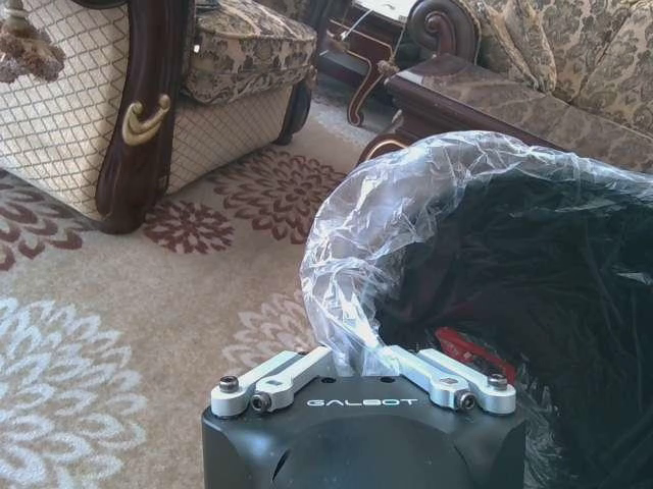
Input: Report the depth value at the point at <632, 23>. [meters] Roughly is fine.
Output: 1.9 metres
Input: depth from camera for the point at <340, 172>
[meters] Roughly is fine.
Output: 1.5 metres
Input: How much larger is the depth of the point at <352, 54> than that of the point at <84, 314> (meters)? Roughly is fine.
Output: 1.1 metres
